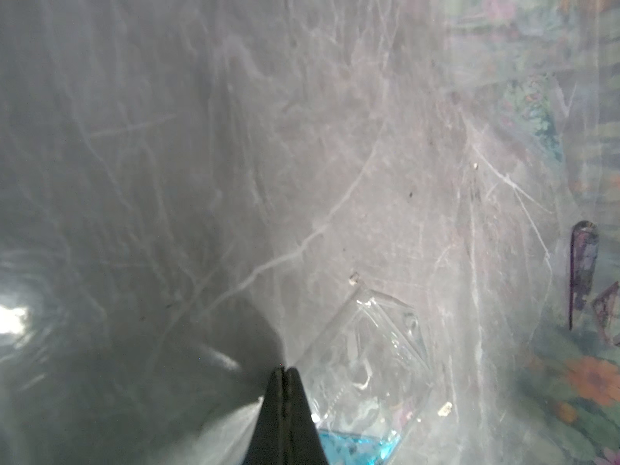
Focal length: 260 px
- camera depth of point (237, 155): 79 mm
- camera depth of point (392, 412): 138 mm
- camera depth of point (412, 66): 114 mm
- camera depth of point (348, 78): 97 mm
- camera depth of point (510, 67): 154 mm
